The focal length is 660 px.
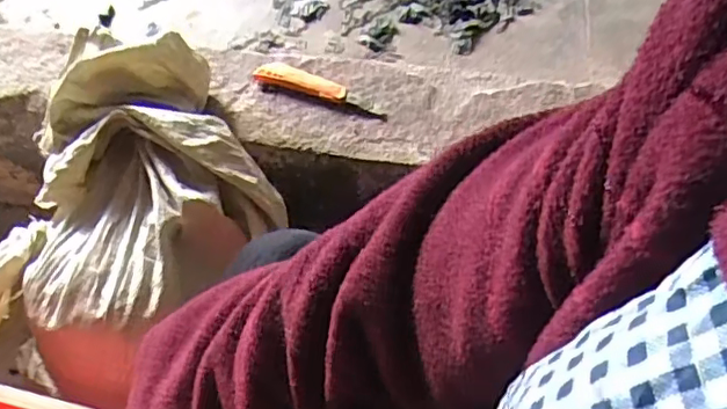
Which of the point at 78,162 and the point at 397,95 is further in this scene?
the point at 397,95

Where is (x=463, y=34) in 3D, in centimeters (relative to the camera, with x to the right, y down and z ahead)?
(20.7, -35.8, 138.2)

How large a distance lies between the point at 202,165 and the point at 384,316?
0.556 meters

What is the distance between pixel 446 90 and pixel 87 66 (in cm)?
49.2

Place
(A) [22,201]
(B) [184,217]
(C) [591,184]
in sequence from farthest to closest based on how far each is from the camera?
(A) [22,201] > (B) [184,217] > (C) [591,184]

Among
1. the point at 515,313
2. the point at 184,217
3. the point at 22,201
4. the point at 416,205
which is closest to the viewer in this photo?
the point at 515,313

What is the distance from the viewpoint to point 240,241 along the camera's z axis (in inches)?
31.21

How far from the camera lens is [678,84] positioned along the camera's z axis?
0.167 metres

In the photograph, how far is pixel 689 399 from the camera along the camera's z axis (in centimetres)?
12.4

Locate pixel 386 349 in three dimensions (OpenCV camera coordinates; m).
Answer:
(0.010, 0.062, 0.284)

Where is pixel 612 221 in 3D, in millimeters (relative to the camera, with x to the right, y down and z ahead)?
(68, 5, 186)

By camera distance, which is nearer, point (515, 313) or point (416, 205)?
point (515, 313)

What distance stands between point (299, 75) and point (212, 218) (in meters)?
0.288

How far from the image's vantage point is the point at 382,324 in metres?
0.282

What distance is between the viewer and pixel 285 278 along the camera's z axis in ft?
1.152

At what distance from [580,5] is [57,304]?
117.0 centimetres

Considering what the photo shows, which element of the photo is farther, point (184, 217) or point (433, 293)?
point (184, 217)

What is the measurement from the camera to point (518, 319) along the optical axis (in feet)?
0.737

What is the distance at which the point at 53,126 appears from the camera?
920 mm

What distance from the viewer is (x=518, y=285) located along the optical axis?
22.3 cm

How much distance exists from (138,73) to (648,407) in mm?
874

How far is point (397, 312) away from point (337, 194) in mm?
636

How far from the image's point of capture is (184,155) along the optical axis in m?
0.794
